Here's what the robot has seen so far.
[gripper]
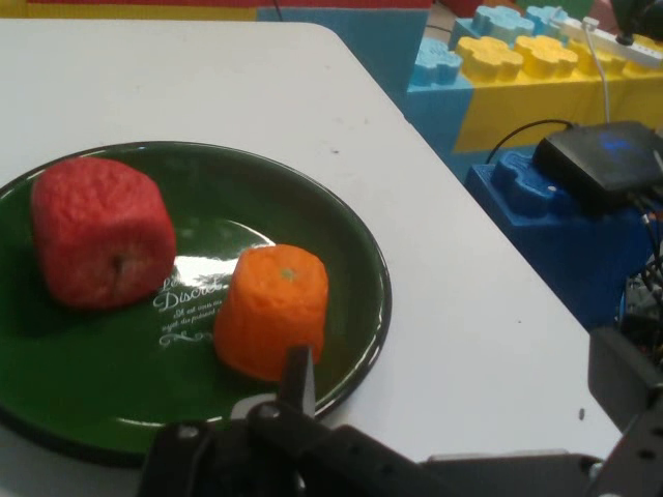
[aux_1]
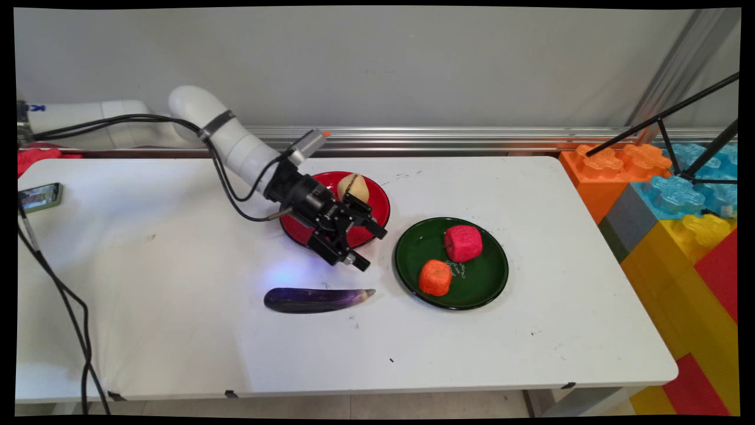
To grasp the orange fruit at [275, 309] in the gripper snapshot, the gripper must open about 0.052 m.
